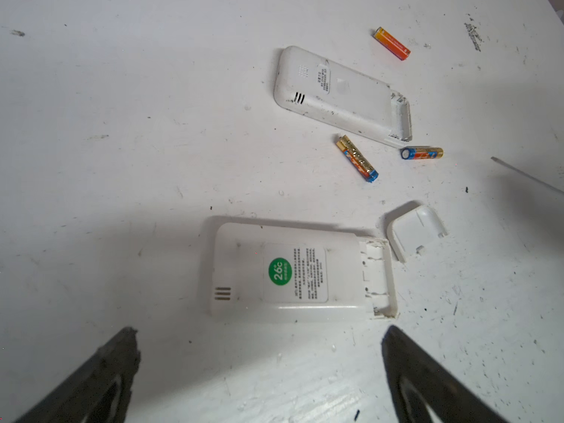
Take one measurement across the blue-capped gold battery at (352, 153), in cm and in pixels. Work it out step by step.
Physical size ≈ 4.3 cm
Endpoints: (339, 138), (374, 179)
Size in the image = √((374 - 339)² + (179 - 138)²) = 54 px
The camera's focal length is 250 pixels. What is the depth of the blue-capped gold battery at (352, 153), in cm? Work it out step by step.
Distance from the camera = focal length × physical size / size in the image = 250 × 4.3 / 54 = 19.9 cm
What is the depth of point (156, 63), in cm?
18.8
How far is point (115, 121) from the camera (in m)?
0.167
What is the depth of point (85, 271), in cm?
13.7
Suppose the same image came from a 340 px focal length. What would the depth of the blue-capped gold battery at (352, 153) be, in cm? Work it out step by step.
Distance from the camera = focal length × physical size / size in the image = 340 × 4.3 / 54 = 27.1 cm
